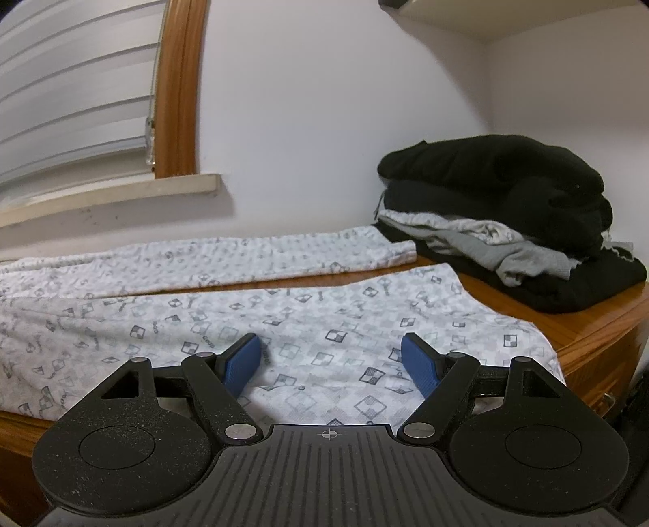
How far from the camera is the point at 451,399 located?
6.7 cm

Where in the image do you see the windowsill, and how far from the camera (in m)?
(121, 194), 0.365 m

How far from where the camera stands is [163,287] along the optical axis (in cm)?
24.9

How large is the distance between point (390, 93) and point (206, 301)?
50.8 cm

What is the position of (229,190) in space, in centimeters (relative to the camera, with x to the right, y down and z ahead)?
(-16.0, -13.2, 45.7)

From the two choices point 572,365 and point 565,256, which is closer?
point 572,365

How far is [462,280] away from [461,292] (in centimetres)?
8.2

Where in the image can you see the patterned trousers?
(308, 324)

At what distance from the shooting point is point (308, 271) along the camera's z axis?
29.4 cm

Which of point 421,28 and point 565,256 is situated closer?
point 565,256

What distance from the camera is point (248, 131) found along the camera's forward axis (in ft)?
1.448

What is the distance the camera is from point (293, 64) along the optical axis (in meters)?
0.430

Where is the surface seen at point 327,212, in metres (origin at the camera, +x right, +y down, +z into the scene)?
(-0.004, -0.104, 0.518)

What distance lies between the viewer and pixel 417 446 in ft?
0.175

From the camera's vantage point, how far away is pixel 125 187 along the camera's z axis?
36.5 cm

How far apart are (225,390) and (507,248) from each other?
275mm

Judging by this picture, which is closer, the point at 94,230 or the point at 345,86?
the point at 94,230

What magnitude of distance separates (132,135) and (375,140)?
0.454 m

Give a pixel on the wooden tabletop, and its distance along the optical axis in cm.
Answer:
[575, 320], 18.9 cm

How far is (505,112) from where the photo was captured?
52.5cm
